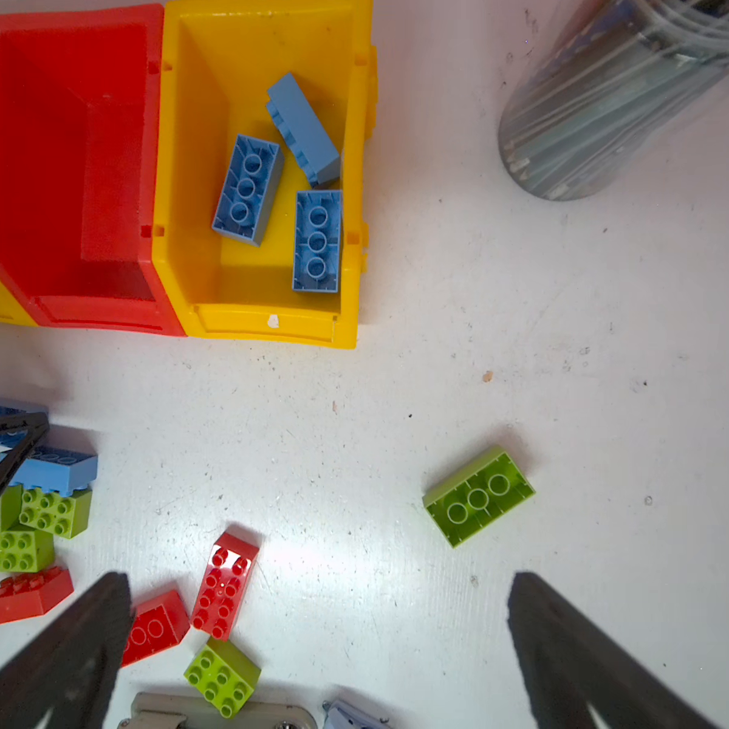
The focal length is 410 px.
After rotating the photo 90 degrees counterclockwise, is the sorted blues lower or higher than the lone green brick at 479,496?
lower
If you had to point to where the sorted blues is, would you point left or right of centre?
left
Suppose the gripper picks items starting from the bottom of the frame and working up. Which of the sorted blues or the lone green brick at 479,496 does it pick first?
the lone green brick
